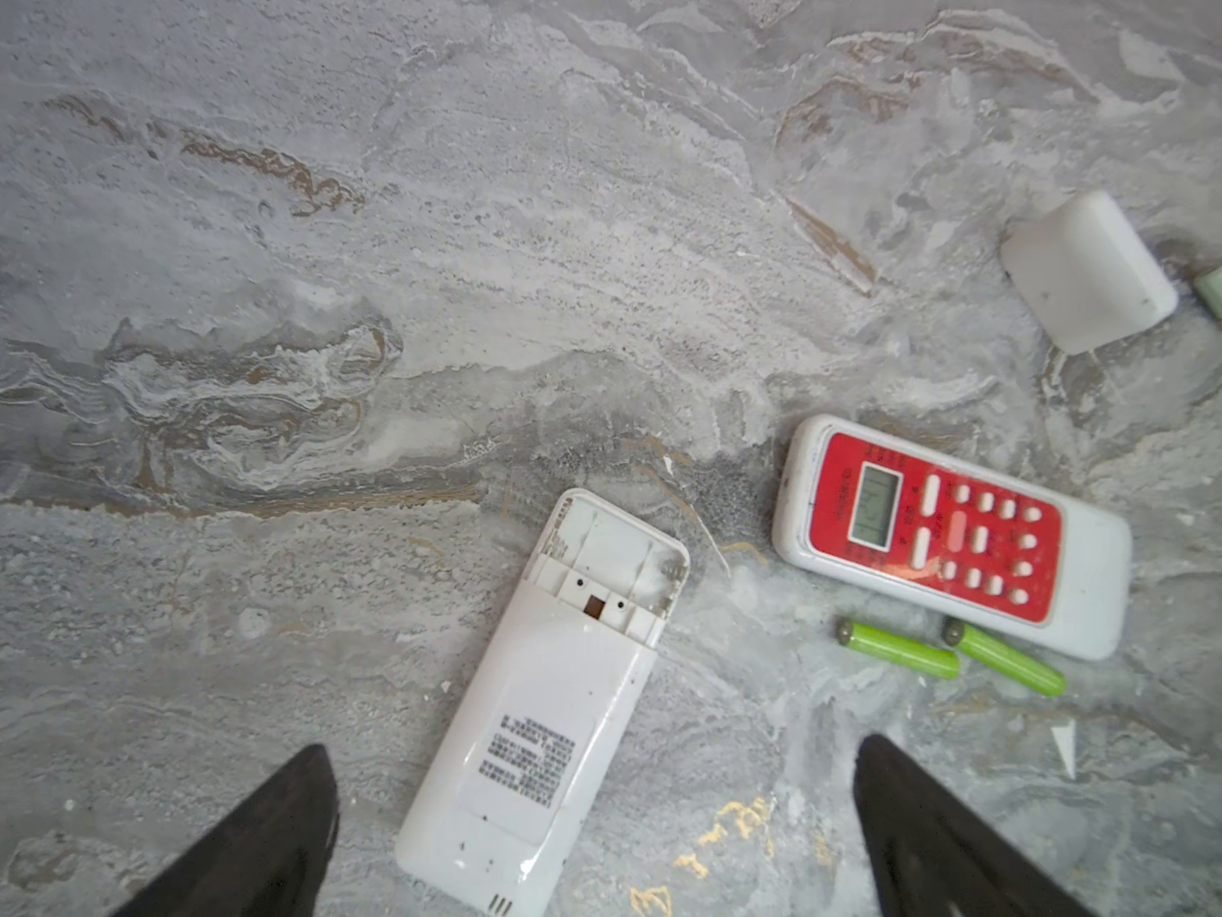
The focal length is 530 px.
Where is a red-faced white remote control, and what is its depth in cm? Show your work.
Pixel: (891, 518)
Edge pixels: (782, 480), (1127, 593)
Size in the image = √((1127 - 782)² + (593 - 480)²) = 363 px
Real size ≈ 13.6 cm
Distance = focal length × real size / size in the image = 530 × 13.6 / 363 = 19.9 cm
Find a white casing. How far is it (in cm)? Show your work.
Pixel: (1084, 625)
Edge pixels: (781, 479), (1127, 594)
Size in the image = √((1127 - 781)² + (594 - 479)²) = 365 px
Real size ≈ 13.6 cm
Distance = focal length × real size / size in the image = 530 × 13.6 / 365 = 19.7 cm
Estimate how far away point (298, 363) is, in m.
0.198
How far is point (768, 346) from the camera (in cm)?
21.4
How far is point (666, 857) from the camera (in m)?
0.188
